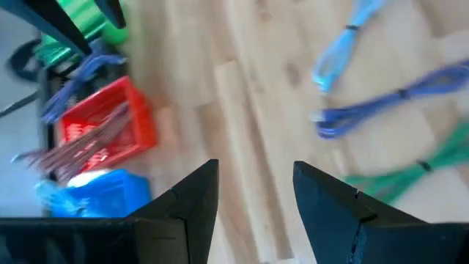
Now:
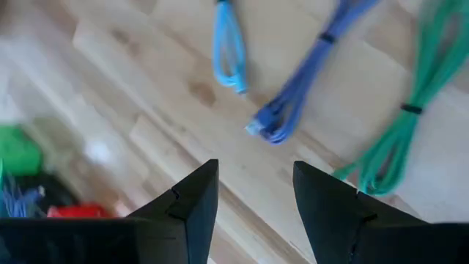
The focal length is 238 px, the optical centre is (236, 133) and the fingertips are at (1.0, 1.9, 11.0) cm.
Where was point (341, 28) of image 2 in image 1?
[415, 93]
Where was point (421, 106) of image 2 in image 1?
[432, 167]
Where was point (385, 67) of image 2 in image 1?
[422, 132]
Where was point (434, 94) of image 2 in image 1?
[443, 165]
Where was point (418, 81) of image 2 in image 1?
[438, 151]
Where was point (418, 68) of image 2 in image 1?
[443, 144]
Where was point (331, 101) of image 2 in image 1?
[377, 133]
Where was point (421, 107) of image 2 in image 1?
[431, 167]
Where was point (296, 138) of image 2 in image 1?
[337, 143]
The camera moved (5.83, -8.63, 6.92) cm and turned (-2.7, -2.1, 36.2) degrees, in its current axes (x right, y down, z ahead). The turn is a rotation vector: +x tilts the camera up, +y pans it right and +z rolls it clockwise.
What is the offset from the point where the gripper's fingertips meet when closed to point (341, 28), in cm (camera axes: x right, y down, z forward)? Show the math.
Match in image 1: (415, 93)
Lens distortion: small
Without the rotation = (415, 93) rotated by (2.7, 2.1, -36.2) degrees = (367, -25)
Parallax in y = -25 - 28 = -53 px
Pixels from centre = -25 - 133 = -158 px
Depth = (focal length · move down - pixels from centre · move ahead) / parallax = (238 · (-8.63) - (-158) · 6.92) / (-53) = (-2053.94 - (-1093.36)) / (-53) = -960.58 / (-53) = 18.1 cm
Right of the camera ≈ 8.1 cm
Down from the camera ≈ -8.1 cm
From the fingertips = (right, down, depth) - fingertips = (8.1, -8.1, 18.1) - (1.0, 1.9, 11.0) = (7.1, -10.0, 7.1) cm
Between the fingers? no
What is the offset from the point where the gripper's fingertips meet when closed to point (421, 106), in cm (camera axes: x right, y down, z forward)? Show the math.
Match in image 1: (432, 167)
Lens distortion: small
Without the rotation = (432, 167) rotated by (2.7, 2.1, -36.2) degrees = (426, 28)
Parallax in y = 28 - 106 = -78 px
Pixels from centre = 28 - 133 = -105 px
Depth = (focal length · move down - pixels from centre · move ahead) / parallax = (238 · (-8.63) - (-105) · 6.92) / (-78) = (-2053.94 - (-726.6)) / (-78) = -1327.34 / (-78) = 17.0 cm
Right of the camera ≈ 13.5 cm
Down from the camera ≈ -2.0 cm
From the fingertips = (right, down, depth) - fingertips = (13.5, -2.0, 17.0) - (1.0, 1.9, 11.0) = (12.5, -3.9, 6.0) cm
Between the fingers? no
